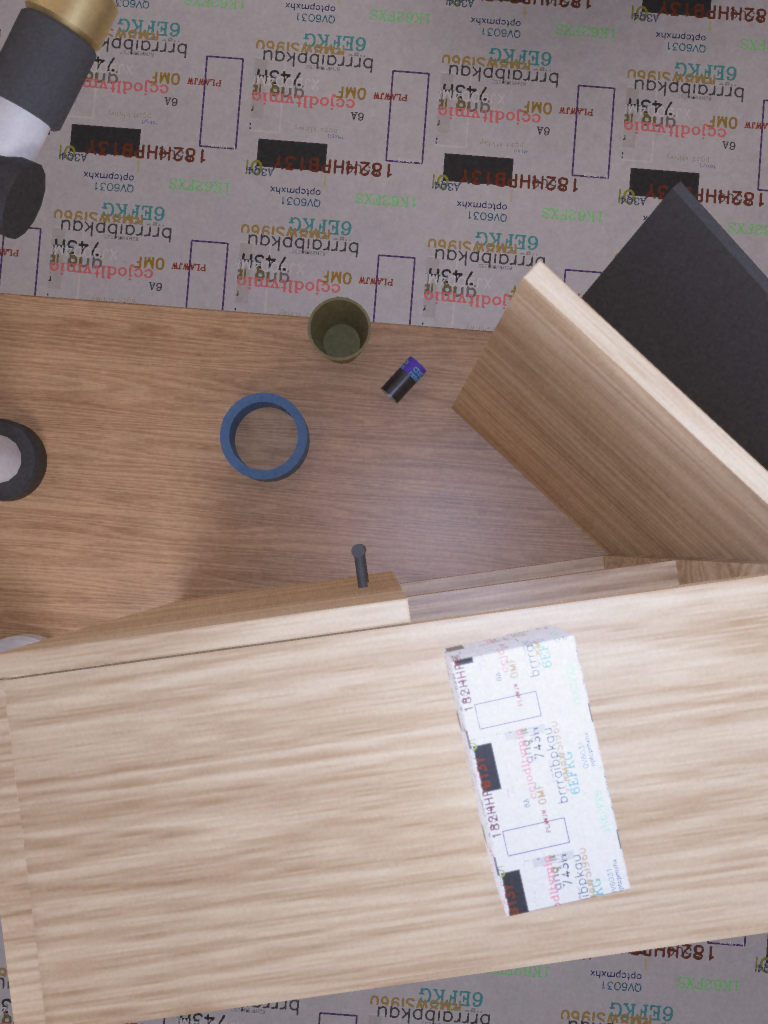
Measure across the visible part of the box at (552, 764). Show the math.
Real span ≈ 6.6 cm
Opposite edges: (472, 783), (599, 754)
Span in pixels = sqrt((599 - 472)^2 + (783 - 754)^2) = 130 px
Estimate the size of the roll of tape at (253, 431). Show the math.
Real span ≈ 9.9 cm
Opposite edges: (225, 417), (305, 456)
Span in pixels = sqrt((305 - 225)^2 + (456 - 417)^2) = 89 px
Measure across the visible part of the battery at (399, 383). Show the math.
Real span ≈ 5.1 cm
Opposite edges: (388, 396), (418, 363)
Span in pixels = sqrt((418 - 388)^2 + (396 - 363)^2) = 45 px
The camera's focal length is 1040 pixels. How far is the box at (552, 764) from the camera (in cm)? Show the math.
Distance from the camera = focal length * real span / span in pixels = 1040 * 6.6 / 130 = 52.8 cm
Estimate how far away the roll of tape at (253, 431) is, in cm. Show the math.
Distance from the camera = focal length * real span / span in pixels = 1040 * 9.9 / 89 = 115.7 cm
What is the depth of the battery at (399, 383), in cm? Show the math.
Distance from the camera = focal length * real span / span in pixels = 1040 * 5.1 / 45 = 117.9 cm
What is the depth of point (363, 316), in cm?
113.5
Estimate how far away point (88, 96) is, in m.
2.06
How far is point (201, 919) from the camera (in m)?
0.59
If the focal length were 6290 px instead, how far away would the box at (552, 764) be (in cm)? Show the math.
Distance from the camera = focal length * real span / span in pixels = 6290 * 6.6 / 130 = 319.3 cm
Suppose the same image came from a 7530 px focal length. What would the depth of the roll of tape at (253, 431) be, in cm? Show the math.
Distance from the camera = focal length * real span / span in pixels = 7530 * 9.9 / 89 = 837.6 cm
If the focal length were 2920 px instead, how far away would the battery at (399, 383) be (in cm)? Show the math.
Distance from the camera = focal length * real span / span in pixels = 2920 * 5.1 / 45 = 330.9 cm
